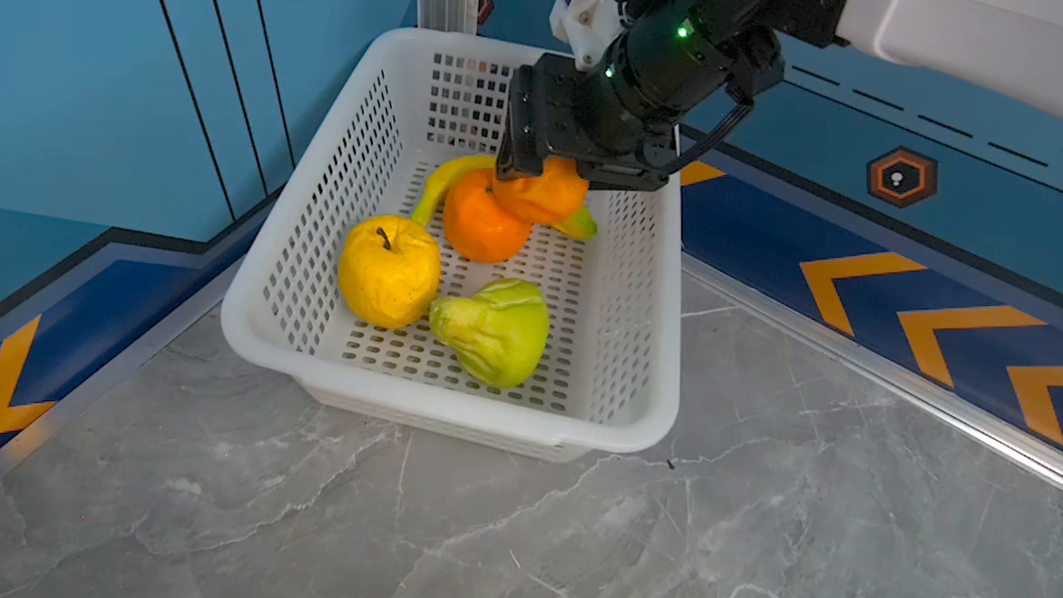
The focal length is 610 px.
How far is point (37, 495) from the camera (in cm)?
39.6
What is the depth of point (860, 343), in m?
0.55
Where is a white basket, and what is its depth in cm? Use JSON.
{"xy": [415, 112], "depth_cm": 57.6}
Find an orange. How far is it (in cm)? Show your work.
Pixel: (488, 233)
Edge pixels: (455, 182), (507, 258)
Apparent size = √((507 - 455)² + (258 - 182)²) = 92 px
True size ≈ 7.0 cm
Depth = focal length · true size / apparent size = 610 · 7.0 / 92 = 46.4 cm
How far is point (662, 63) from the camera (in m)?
0.32
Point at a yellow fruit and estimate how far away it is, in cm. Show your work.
Pixel: (391, 259)
Edge pixels: (371, 323), (406, 218)
Apparent size = √((406 - 371)² + (323 - 218)²) = 111 px
True size ≈ 7.5 cm
Depth = focal length · true size / apparent size = 610 · 7.5 / 111 = 41.2 cm
